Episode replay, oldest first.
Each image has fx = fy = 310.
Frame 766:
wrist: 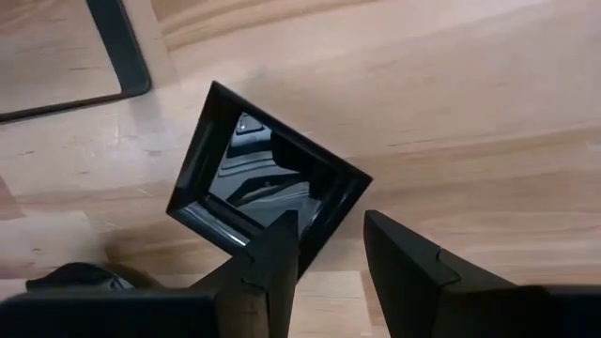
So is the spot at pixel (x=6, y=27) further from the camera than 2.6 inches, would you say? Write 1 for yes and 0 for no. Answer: 1
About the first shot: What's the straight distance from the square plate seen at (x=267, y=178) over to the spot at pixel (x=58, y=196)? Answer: About 5.1 inches.
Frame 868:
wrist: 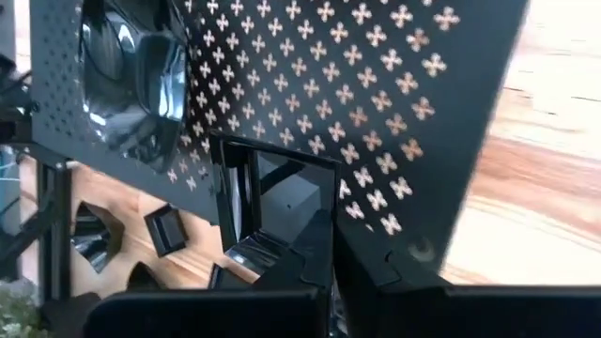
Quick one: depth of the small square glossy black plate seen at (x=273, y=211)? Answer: About 5.4 inches.
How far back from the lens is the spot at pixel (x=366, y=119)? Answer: About 4.9 inches.
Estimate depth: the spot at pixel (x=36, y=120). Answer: About 9.7 inches.
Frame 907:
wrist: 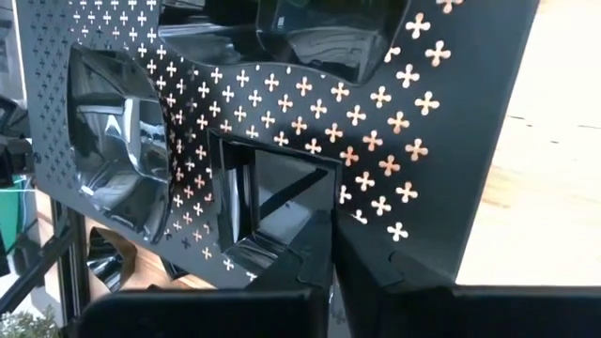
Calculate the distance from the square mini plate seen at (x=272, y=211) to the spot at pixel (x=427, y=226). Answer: About 2.6 inches.
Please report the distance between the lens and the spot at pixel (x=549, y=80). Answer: About 8.0 inches.
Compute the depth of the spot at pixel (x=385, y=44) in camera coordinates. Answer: About 4.1 inches.
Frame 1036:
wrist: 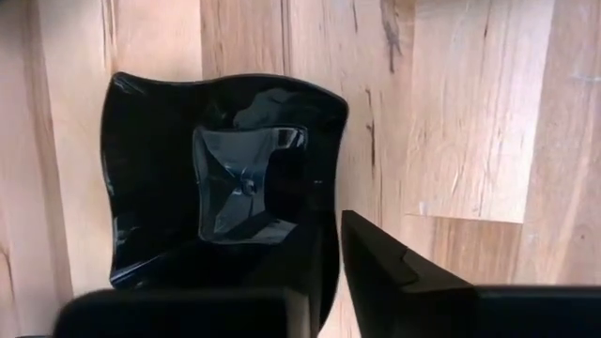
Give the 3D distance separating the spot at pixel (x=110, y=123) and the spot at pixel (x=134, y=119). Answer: About 0.5 inches.
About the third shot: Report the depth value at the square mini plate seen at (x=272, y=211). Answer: About 5.5 inches.
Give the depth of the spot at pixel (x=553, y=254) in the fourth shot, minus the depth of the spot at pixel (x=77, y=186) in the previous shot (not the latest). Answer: -4.3 inches.
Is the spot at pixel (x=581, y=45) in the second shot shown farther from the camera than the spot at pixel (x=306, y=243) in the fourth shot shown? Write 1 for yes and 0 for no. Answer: 1
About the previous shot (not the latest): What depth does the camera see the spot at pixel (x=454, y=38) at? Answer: About 3.7 inches.
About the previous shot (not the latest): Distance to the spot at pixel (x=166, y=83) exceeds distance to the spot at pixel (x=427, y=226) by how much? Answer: About 2.1 inches.
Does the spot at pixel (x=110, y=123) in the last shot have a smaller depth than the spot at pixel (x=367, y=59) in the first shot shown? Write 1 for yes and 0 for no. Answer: 0
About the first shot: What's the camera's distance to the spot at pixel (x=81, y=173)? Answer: About 6.2 inches.
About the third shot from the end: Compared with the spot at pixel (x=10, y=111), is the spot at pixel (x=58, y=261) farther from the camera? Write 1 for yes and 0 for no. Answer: 1
